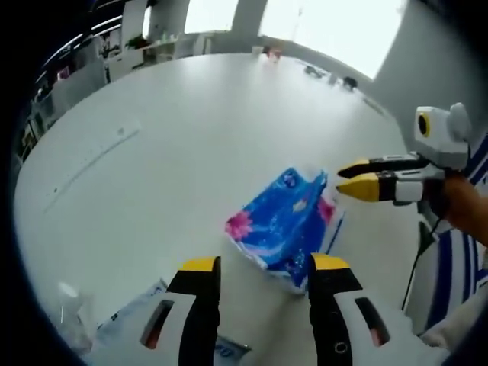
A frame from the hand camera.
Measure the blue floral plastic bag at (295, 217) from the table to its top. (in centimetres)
4.0 cm.
